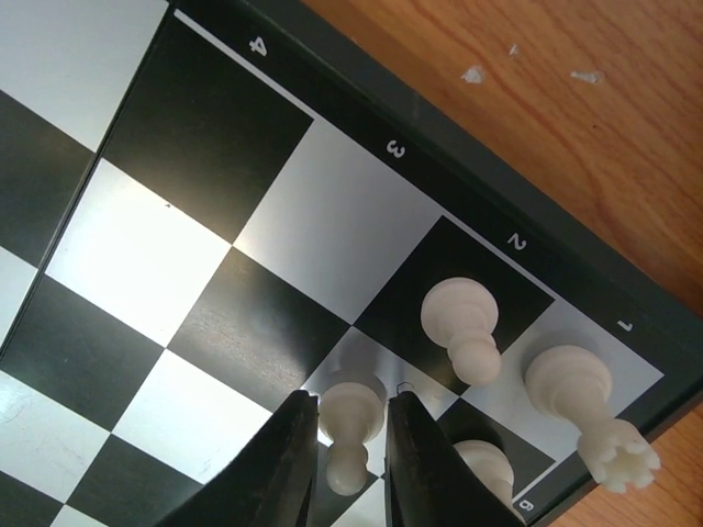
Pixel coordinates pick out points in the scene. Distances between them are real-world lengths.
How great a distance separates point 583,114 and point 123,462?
0.142 meters

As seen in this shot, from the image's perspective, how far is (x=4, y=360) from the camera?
0.105 meters

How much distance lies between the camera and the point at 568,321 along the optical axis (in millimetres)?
94

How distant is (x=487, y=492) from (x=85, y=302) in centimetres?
9.2

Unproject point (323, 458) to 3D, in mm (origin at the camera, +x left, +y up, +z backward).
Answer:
(7, -51, -111)

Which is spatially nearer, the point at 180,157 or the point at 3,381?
the point at 180,157

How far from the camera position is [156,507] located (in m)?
0.118

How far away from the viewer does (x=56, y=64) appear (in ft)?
0.267

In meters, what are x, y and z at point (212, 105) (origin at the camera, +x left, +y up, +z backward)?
(0.027, 0.030, -0.083)

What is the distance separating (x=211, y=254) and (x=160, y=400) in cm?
4.2

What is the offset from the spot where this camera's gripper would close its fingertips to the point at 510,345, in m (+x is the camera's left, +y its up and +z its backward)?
(-0.035, 0.015, -0.001)

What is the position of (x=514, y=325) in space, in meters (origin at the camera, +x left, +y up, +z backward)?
(-0.036, -0.014, -0.095)

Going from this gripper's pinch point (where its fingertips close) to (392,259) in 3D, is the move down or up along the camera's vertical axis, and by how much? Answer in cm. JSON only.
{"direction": "up", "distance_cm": 3.5}

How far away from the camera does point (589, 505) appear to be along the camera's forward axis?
0.132 m

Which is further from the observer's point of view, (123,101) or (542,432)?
(542,432)

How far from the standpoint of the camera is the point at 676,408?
0.100 m

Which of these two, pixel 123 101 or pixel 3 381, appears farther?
pixel 3 381

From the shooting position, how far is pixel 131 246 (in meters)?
0.093

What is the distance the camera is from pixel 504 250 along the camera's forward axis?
89 mm

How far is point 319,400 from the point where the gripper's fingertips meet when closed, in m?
0.012

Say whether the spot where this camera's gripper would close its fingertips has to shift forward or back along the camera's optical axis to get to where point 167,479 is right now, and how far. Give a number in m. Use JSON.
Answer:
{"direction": "forward", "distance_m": 0.019}

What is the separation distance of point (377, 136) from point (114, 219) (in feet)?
0.191

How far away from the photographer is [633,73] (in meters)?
0.090

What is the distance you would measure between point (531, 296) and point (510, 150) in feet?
0.109
